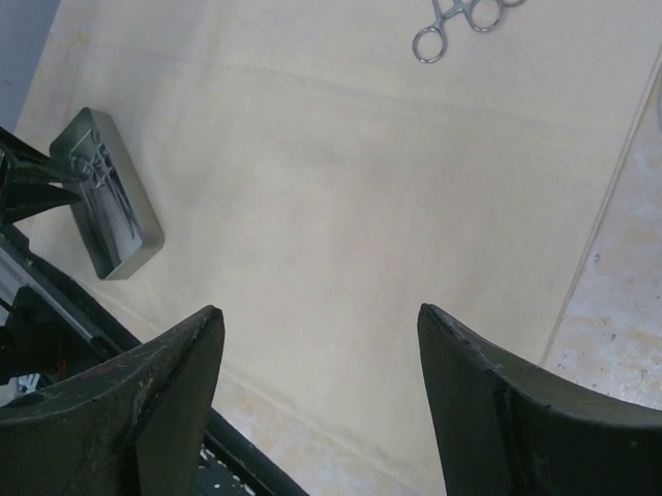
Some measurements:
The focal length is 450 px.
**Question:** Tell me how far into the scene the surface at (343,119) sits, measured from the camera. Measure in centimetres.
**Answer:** 41 centimetres.

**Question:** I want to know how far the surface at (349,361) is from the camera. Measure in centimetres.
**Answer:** 40 centimetres.

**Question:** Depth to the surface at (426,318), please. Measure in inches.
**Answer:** 6 inches.

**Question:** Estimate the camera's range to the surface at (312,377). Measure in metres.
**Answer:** 0.41 metres.

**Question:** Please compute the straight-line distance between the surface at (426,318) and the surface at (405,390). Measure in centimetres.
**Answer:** 25 centimetres.

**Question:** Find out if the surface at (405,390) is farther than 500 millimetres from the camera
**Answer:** No.

